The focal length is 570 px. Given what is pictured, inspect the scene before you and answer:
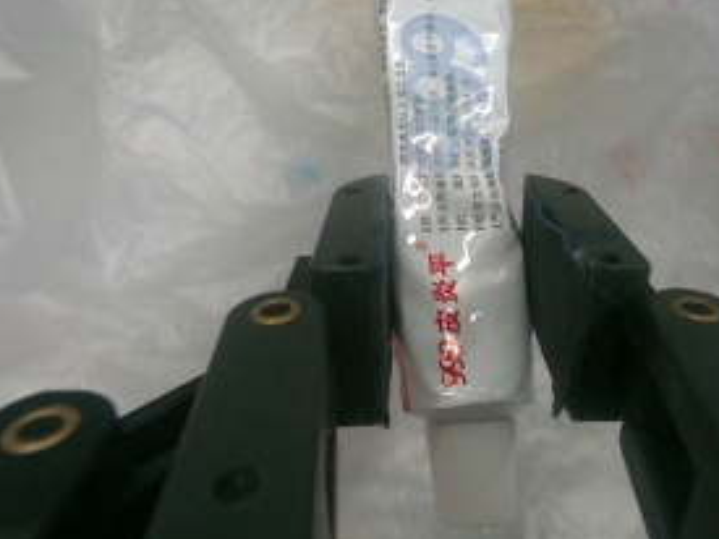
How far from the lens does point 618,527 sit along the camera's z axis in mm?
125

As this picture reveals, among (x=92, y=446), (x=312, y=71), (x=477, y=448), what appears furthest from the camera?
(x=312, y=71)

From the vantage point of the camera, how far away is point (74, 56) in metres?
0.186

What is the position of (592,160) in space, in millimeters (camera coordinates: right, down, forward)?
(77, -36, 179)

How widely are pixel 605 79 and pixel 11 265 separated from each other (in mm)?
194

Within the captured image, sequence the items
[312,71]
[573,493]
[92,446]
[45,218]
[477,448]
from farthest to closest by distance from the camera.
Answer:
[312,71]
[45,218]
[573,493]
[477,448]
[92,446]

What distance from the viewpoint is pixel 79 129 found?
0.174 metres

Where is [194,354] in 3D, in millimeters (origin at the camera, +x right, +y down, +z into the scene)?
(-39, 21, 143)

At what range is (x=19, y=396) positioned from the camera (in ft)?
0.453

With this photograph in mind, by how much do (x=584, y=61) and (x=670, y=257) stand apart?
84mm

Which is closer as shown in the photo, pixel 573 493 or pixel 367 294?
pixel 367 294

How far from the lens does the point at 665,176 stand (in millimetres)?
177

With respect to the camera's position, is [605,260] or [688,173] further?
[688,173]

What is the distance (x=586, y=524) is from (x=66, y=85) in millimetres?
189

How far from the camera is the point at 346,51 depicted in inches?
7.42

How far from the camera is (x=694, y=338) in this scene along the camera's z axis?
65 mm

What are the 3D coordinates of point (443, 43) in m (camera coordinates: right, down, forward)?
(0.014, -0.039, 0.095)

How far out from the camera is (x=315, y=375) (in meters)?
0.065

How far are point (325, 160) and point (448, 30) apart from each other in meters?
0.082

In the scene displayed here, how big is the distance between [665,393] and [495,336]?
0.028 meters

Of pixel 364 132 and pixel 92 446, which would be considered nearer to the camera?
pixel 92 446

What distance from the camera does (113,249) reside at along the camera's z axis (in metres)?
0.157

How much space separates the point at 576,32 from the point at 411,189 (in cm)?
15.8
